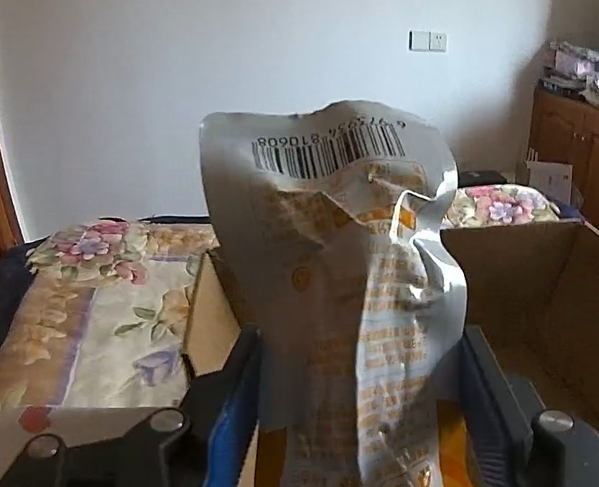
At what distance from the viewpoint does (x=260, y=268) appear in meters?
0.103

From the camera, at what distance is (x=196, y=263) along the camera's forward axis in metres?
0.994

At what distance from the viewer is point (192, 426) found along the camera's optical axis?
74 mm

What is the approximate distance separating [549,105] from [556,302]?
179.8cm

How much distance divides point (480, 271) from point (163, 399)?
1.694 ft

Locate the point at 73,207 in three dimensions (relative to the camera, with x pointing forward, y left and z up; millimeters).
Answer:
(1870, 1063, 150)

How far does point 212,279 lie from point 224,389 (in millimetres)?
205

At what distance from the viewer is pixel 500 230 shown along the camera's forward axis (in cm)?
30.8

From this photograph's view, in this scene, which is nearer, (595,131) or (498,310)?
(498,310)

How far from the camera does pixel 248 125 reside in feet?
0.352

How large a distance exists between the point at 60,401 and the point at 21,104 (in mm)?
1585

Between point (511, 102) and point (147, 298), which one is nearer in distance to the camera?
point (147, 298)

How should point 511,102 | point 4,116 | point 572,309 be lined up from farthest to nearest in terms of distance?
point 511,102 > point 4,116 > point 572,309

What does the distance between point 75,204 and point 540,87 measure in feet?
7.386

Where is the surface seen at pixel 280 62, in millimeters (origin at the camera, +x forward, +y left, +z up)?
(1679, 92, 725)

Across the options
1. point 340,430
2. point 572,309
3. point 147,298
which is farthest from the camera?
point 147,298

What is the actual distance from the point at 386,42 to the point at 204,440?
1859mm

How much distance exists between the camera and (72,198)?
1848mm

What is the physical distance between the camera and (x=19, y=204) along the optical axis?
1815mm

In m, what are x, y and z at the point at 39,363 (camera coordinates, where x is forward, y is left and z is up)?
(0.637, 0.448, -0.204)

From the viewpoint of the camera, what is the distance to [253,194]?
0.101 m

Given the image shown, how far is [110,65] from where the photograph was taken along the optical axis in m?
1.598

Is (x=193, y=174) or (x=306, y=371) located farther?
(x=193, y=174)
